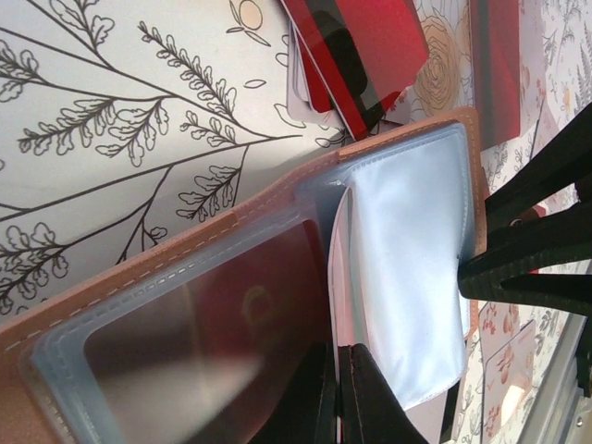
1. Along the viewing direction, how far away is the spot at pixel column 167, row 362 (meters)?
0.085 m
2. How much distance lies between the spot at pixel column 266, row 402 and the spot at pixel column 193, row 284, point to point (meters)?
0.039 m
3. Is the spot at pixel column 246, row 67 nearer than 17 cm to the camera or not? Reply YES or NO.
YES
